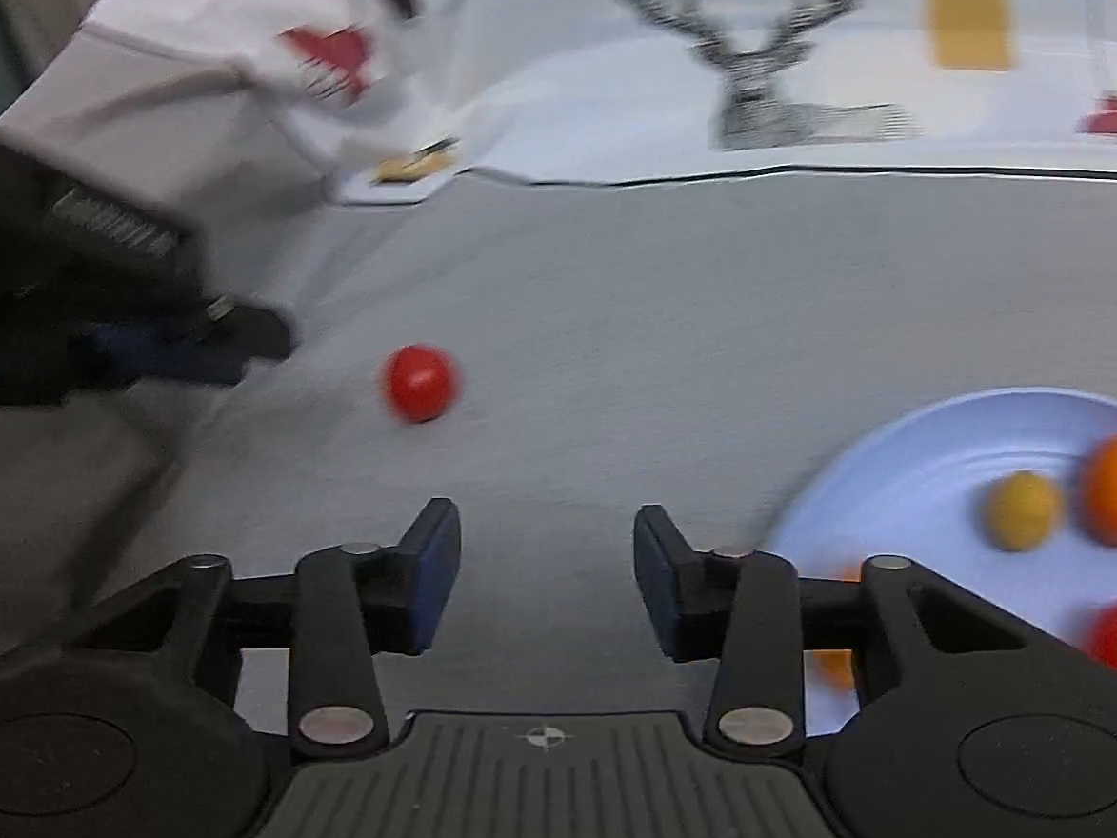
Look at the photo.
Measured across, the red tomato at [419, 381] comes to 3 centimetres.
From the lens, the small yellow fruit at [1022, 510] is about 19 centimetres away.
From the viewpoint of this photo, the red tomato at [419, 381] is 29 centimetres away.
